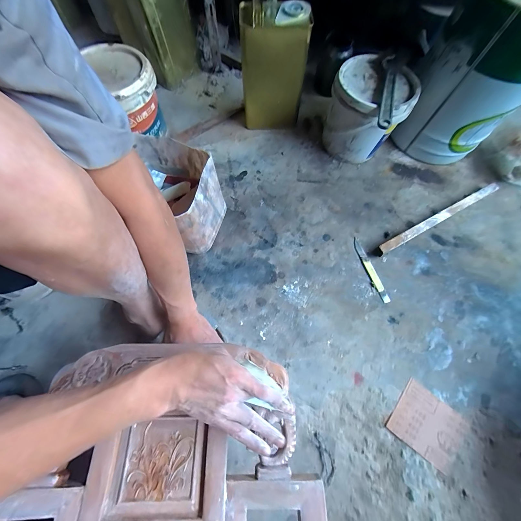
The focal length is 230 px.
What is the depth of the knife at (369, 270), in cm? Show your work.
Edges: (353, 239), (387, 303)
True size across the line of sight ≈ 18.5 cm
Size in the image = sqrt((387 - 353)^2 + (303 - 239)^2) = 72 px
Depth = focal length * true size / size in the image = 230 * 18.5 / 72 = 59.1 cm
